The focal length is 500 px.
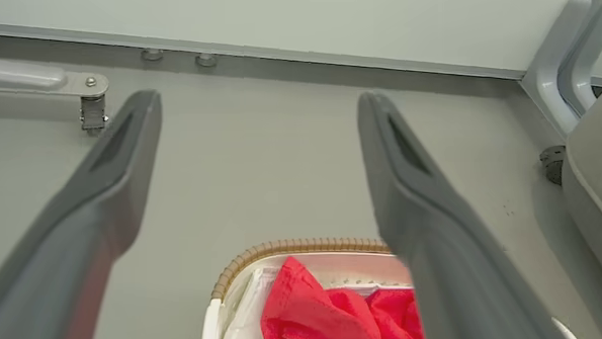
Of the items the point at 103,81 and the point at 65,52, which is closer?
the point at 103,81

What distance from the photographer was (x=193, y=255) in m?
0.605

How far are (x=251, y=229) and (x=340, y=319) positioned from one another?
0.728 ft

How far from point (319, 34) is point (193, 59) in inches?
9.10

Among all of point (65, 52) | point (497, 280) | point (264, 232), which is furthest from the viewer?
point (65, 52)

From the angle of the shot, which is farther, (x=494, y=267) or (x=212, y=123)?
(x=212, y=123)

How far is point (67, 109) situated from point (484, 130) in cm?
68.6

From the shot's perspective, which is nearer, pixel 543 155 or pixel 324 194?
pixel 324 194

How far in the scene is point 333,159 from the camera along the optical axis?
2.501 ft

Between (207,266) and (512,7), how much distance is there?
2.015ft

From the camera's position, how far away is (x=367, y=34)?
78.9cm

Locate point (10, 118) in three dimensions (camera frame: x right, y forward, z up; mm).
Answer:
(-420, 670, 69)

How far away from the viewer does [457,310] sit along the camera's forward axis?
0.070 meters

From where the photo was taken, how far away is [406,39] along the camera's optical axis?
0.807 meters

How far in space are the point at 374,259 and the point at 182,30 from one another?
17.87 inches

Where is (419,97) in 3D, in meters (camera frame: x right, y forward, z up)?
(0.214, 0.908, 0.132)

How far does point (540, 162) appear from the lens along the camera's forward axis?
2.824 ft

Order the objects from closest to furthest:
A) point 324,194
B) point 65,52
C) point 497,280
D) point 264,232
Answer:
1. point 497,280
2. point 264,232
3. point 324,194
4. point 65,52

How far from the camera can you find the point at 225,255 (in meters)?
0.613

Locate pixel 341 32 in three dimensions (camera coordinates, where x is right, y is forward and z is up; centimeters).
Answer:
(6.7, 77.8, 21.9)

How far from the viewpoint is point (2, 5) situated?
25.61 inches

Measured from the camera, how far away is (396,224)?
0.086m

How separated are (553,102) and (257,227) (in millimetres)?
552
